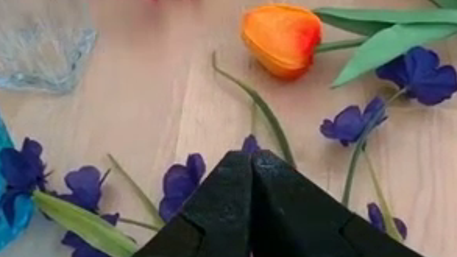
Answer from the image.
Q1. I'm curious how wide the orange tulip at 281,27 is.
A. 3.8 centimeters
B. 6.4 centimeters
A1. A. 3.8 centimeters

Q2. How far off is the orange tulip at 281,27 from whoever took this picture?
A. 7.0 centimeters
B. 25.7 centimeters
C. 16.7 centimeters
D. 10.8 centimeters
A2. B. 25.7 centimeters

